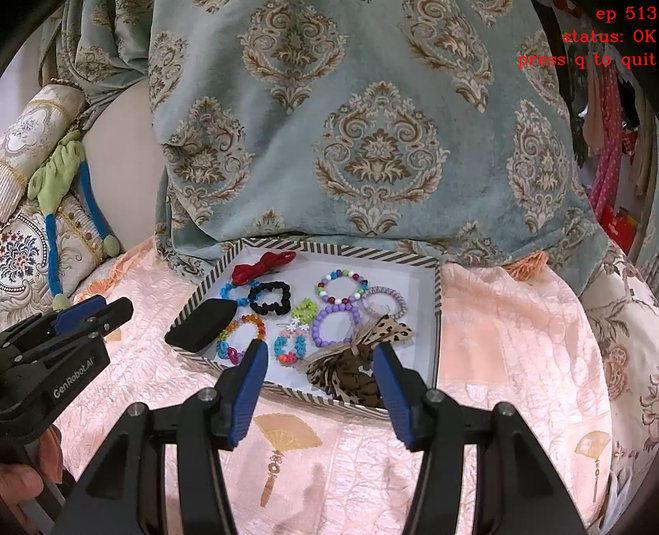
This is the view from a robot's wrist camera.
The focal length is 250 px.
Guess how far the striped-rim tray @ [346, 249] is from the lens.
37.7 cm
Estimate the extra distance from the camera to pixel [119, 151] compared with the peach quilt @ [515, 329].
20.9 cm
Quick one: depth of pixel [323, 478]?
17.6 cm
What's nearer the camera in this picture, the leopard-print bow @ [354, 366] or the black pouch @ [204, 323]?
The leopard-print bow
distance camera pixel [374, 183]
36.5 cm
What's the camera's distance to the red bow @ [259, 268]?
37.8 cm
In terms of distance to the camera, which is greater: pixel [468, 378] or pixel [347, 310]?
Pixel [347, 310]
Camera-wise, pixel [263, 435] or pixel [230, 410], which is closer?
Pixel [230, 410]
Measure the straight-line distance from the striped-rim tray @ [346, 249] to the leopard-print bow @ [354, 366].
19.0 cm
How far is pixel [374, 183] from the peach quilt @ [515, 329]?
30.1 cm
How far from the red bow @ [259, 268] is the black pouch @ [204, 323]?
12.4 cm
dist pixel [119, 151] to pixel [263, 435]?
76.8 cm
